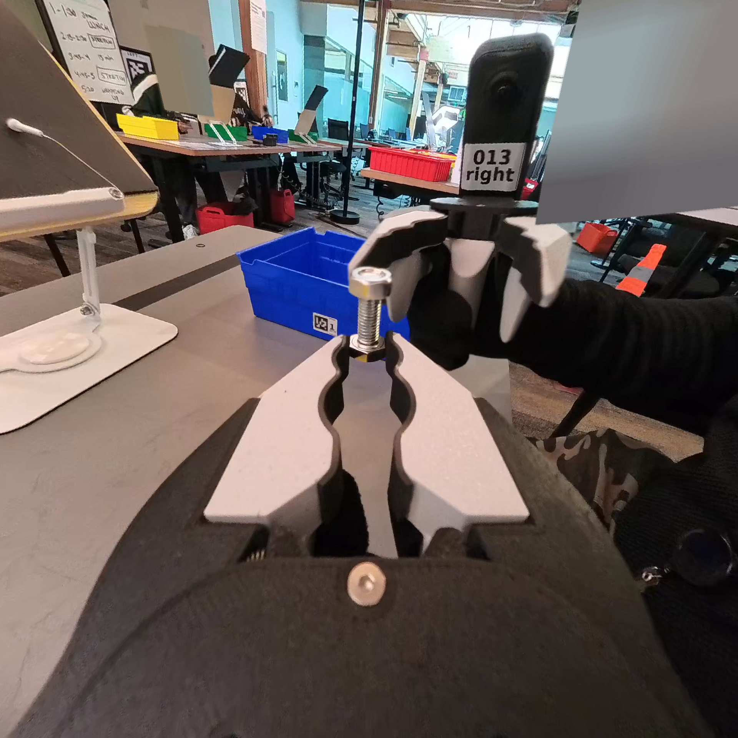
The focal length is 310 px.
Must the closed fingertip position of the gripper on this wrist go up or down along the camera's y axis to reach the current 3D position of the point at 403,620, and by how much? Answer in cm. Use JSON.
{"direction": "down", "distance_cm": 5.2}

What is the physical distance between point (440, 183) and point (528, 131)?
166.0 centimetres

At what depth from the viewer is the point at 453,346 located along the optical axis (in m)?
0.225

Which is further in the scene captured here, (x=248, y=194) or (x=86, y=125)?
(x=248, y=194)

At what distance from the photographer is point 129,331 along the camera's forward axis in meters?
0.433

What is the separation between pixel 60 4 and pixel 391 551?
203.5 cm

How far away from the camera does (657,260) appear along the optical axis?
143.0 centimetres

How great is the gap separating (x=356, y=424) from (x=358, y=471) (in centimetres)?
6.0

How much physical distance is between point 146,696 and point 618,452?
450mm

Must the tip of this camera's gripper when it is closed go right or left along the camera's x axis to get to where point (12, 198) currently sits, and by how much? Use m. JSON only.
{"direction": "left", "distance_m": 0.321}

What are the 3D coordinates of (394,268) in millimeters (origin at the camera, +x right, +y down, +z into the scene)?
(14, -55, 170)

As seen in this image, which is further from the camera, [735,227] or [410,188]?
[410,188]

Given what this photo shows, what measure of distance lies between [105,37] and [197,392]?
1836mm

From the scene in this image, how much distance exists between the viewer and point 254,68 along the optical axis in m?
3.601

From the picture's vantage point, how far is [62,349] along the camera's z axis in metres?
0.377

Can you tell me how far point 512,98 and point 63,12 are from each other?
189.9 cm

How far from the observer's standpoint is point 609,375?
0.324 meters

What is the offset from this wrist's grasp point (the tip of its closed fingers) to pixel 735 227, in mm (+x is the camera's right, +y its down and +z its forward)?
(499, -177, 269)

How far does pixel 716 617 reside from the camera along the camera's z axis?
0.168m

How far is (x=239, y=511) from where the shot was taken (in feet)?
0.208

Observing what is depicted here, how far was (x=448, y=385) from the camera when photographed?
10.0cm

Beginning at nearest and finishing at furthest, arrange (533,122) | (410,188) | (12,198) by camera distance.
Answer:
(533,122) → (12,198) → (410,188)

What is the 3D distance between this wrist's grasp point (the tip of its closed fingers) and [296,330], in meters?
0.362

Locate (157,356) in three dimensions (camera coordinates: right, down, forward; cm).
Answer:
(-27.6, -1.6, 40.5)

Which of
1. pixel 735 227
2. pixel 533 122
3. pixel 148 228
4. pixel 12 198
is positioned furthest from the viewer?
pixel 148 228

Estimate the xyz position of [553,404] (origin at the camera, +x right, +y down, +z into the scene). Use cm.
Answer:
(91.0, 17.7, 152.8)

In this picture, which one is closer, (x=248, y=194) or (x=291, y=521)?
(x=291, y=521)
